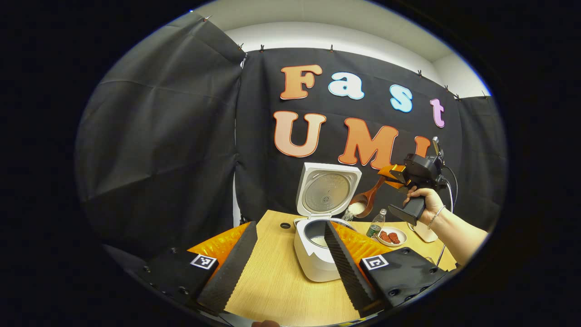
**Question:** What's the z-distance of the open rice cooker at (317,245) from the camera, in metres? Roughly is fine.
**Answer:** 0.37 metres

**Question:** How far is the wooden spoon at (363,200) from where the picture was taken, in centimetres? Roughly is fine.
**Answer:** 40 centimetres

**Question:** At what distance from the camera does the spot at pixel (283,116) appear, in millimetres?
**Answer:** 869 millimetres

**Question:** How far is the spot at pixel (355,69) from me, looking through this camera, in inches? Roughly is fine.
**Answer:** 28 inches

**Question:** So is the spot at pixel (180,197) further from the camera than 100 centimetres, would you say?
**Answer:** no

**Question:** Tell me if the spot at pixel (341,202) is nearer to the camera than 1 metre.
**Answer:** yes

